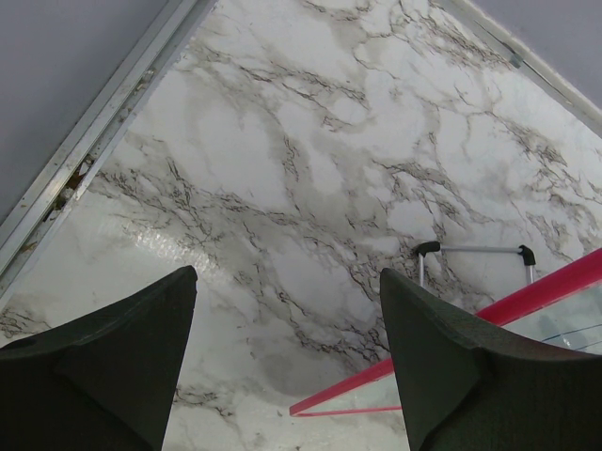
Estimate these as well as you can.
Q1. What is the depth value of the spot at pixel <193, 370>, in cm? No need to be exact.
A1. Around 29 centimetres.

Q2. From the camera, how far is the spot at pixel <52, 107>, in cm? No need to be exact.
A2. Around 27 centimetres.

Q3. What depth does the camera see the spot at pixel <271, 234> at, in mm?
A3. Around 320 millimetres.

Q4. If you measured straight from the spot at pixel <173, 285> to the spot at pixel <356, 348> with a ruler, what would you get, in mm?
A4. Around 247 millimetres.

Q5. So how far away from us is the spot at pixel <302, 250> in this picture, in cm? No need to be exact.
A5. Around 33 centimetres.

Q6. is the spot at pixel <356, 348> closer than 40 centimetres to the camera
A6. Yes.

